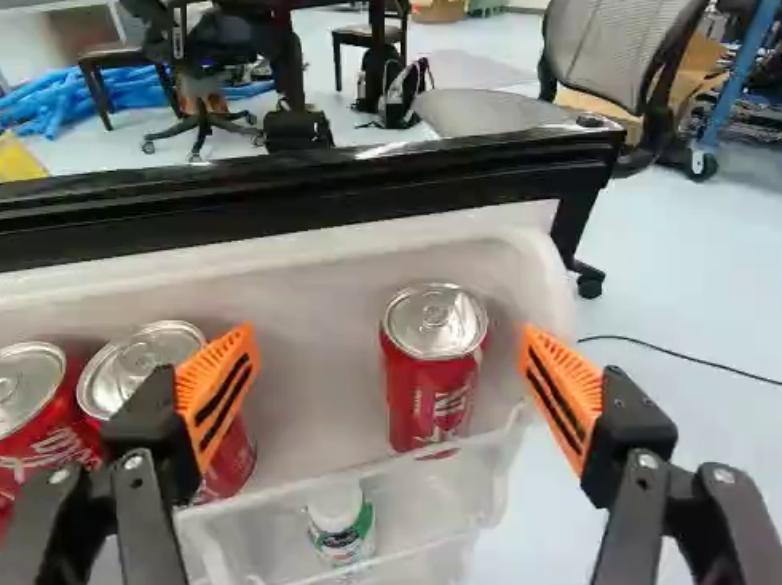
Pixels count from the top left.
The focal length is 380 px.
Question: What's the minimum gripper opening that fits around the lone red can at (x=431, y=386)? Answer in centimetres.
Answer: about 5.1 cm

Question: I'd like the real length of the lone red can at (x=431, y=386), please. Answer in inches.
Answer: about 3.4 in

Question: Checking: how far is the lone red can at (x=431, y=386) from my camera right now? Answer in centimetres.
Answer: about 18.7 cm

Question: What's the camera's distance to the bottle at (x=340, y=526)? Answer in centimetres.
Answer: about 27.8 cm

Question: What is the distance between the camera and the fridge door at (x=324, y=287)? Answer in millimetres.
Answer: about 203 mm

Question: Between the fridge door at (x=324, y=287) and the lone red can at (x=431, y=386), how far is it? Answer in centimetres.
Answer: about 7.4 cm

